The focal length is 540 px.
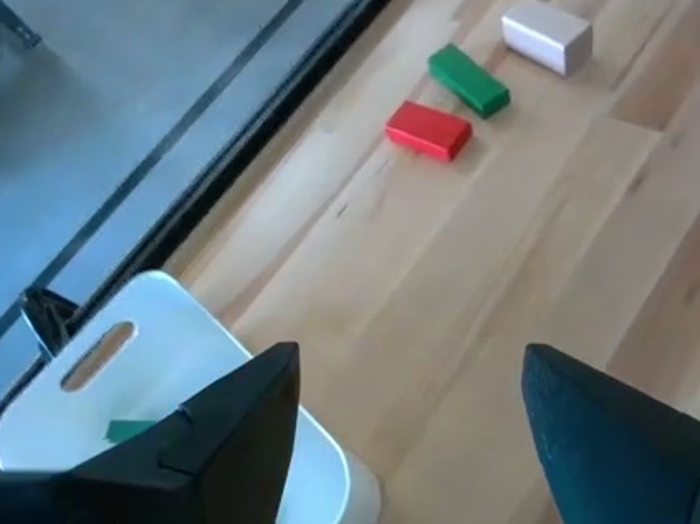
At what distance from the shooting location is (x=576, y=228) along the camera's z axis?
33.6cm

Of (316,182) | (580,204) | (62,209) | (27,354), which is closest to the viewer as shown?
(580,204)

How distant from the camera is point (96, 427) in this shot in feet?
1.151

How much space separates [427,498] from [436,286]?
0.427 ft

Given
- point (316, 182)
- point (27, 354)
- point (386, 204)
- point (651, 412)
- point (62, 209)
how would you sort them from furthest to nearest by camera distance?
point (62, 209) → point (27, 354) → point (316, 182) → point (386, 204) → point (651, 412)

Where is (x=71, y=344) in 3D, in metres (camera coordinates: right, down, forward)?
(-0.168, 0.050, 0.327)

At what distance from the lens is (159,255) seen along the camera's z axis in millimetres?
437

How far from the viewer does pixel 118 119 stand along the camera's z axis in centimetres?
209.8

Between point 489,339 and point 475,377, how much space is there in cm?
2.5

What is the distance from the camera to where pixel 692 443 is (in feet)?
0.213

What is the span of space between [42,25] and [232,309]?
115.16 inches

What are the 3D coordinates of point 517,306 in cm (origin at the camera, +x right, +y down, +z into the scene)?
(10.3, 2.7, 32.5)

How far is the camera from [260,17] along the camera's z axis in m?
2.102

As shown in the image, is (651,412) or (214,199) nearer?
(651,412)

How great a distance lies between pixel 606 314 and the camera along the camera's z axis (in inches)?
11.99

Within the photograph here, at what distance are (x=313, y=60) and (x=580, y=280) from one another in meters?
0.301

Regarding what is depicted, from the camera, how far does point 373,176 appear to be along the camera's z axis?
0.413 meters

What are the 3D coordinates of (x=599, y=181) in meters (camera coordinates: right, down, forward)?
(0.164, -0.053, 0.346)

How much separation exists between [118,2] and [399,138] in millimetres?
2645

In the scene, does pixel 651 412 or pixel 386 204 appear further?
pixel 386 204

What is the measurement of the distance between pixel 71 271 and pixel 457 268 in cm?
173.2

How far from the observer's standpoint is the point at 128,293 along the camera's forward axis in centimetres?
33.0

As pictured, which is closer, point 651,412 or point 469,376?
point 651,412
